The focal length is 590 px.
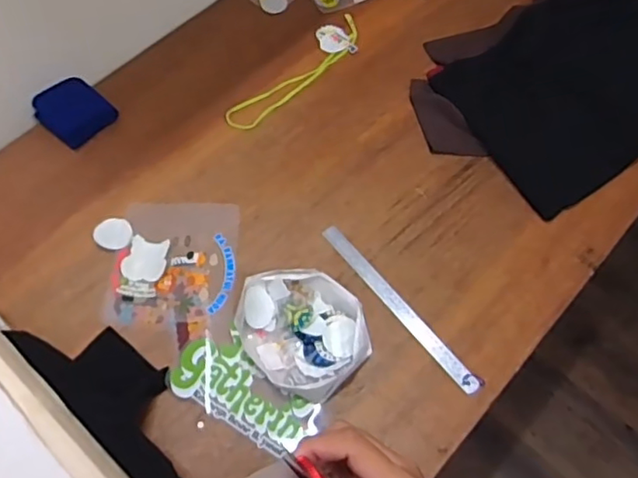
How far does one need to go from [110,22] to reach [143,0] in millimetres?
73

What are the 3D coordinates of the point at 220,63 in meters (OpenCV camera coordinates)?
(-0.190, -0.338, 1.125)

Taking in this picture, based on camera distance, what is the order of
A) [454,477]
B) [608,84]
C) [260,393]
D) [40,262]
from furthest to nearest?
[454,477] → [608,84] → [40,262] → [260,393]

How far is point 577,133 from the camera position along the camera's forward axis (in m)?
1.07

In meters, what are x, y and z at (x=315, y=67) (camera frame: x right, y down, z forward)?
(-0.006, -0.337, 1.157)

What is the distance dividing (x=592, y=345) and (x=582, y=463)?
1.060 ft

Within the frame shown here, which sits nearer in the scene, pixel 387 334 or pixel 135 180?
pixel 387 334

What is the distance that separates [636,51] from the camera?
1.08 metres

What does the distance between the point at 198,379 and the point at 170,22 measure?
0.70 meters

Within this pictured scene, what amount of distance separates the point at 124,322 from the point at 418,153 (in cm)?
56.6

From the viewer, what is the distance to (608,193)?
1003 mm

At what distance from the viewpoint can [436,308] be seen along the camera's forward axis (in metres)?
0.90

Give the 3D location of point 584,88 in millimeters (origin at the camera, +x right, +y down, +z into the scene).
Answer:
(489, -278, 1092)

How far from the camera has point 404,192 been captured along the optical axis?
0.99 m

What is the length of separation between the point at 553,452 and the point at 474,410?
914 millimetres

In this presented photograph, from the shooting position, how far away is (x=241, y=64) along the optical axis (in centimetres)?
113.8

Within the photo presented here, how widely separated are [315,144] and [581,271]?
48.9 cm

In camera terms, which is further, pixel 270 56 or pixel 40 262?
pixel 270 56

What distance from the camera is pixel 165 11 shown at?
112.4 centimetres

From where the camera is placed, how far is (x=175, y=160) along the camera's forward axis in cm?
105.0

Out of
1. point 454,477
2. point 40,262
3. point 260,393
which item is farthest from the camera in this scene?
point 454,477

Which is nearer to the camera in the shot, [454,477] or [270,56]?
[270,56]

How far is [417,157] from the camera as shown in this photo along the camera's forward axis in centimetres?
102.9
